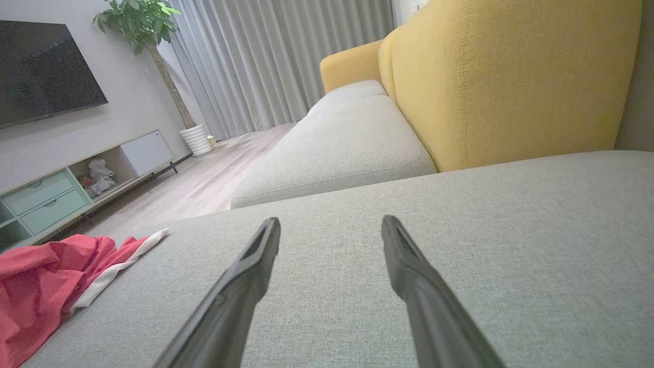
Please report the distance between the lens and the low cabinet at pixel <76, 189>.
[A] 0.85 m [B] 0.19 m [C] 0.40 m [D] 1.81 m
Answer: [D] 1.81 m
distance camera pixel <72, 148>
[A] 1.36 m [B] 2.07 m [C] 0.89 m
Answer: [B] 2.07 m
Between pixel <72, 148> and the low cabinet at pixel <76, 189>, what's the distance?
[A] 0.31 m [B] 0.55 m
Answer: [B] 0.55 m
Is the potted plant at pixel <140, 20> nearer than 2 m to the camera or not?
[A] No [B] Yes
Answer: [A] No
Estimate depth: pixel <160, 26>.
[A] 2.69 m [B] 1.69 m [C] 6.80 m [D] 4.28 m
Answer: [A] 2.69 m
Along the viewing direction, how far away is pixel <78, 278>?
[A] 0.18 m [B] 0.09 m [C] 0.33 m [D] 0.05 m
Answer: [C] 0.33 m
